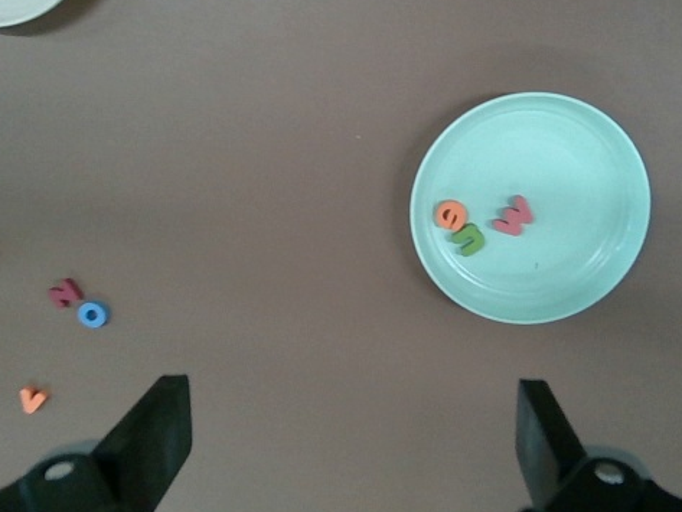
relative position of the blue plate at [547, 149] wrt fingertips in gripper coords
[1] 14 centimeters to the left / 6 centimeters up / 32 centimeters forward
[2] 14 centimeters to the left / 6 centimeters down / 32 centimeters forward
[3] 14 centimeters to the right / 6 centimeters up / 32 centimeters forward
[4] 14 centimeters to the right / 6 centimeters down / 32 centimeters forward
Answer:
3
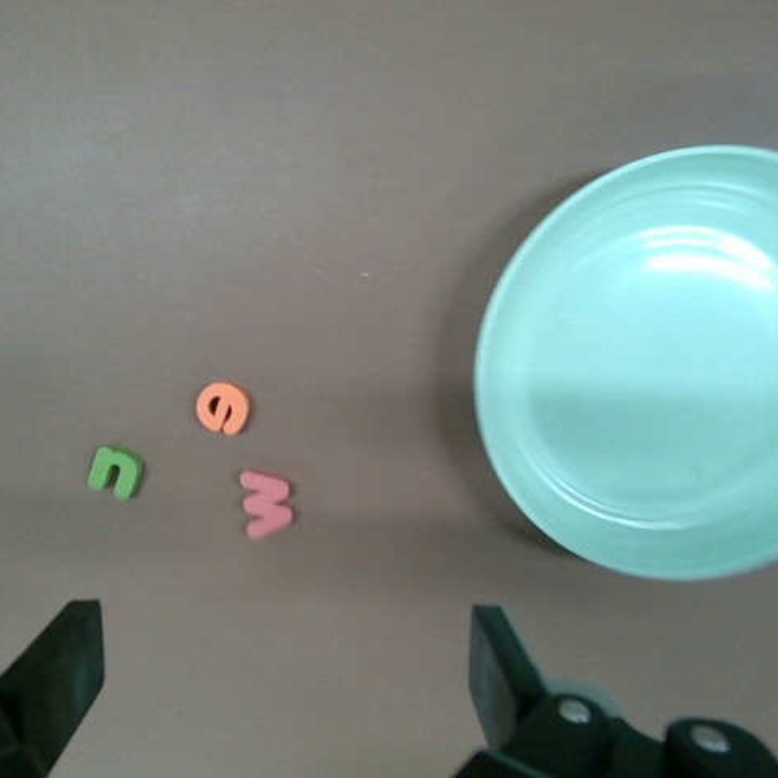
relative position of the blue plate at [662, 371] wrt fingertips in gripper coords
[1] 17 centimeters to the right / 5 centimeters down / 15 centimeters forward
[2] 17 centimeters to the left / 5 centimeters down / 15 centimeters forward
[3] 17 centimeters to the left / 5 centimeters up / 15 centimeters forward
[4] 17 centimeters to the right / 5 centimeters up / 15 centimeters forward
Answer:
4
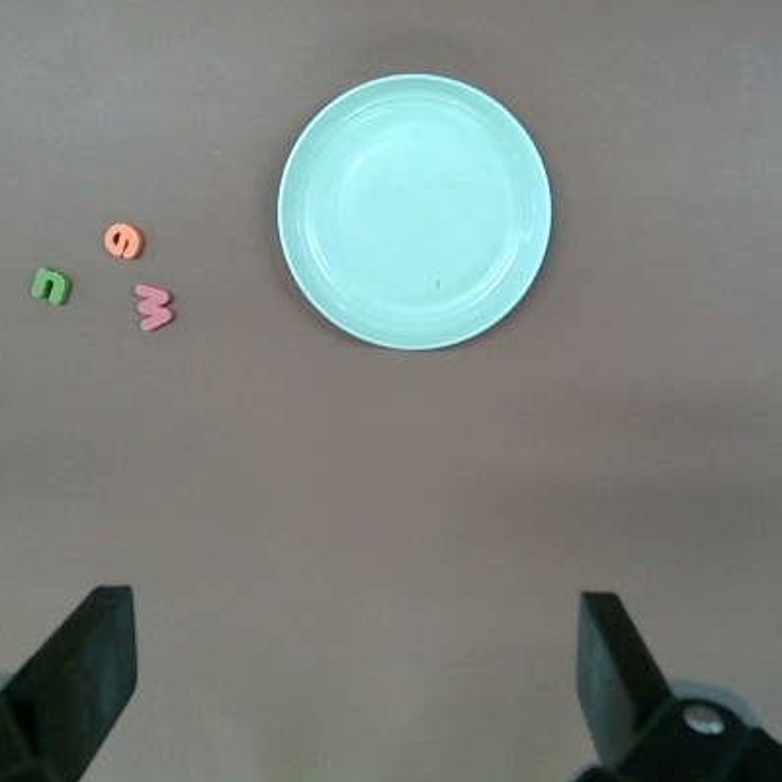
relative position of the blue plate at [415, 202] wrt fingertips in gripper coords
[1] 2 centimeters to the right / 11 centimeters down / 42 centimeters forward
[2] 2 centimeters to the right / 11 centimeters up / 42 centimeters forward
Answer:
2
